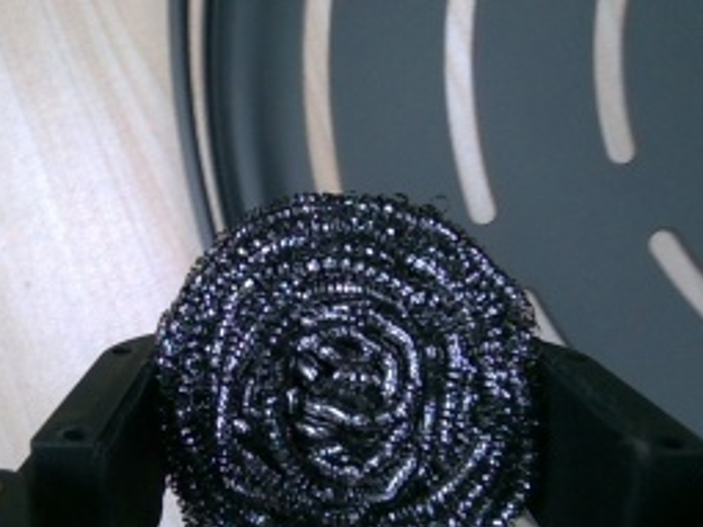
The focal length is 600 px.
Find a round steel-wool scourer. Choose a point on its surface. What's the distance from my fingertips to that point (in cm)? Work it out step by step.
Where the fingertips would meet: pixel (327, 365), depth ≈ 11.2 cm
Round steel-wool scourer: pixel (348, 351), depth ≈ 7.0 cm
Ahead = object depth - fingertip depth = 7.0 - 11.2 = -4.2 cm
Right of the fingertips ≈ -0.1 cm
Down from the fingertips ≈ -0.4 cm
Distance = sqrt(ahead^2 + right^2 + down^2) = sqrt((-4.2)^2 + (-0.1)^2 + (-0.4)^2) = 4.2 cm
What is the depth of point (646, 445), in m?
0.062
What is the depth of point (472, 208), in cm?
17.0
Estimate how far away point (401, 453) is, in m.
0.069
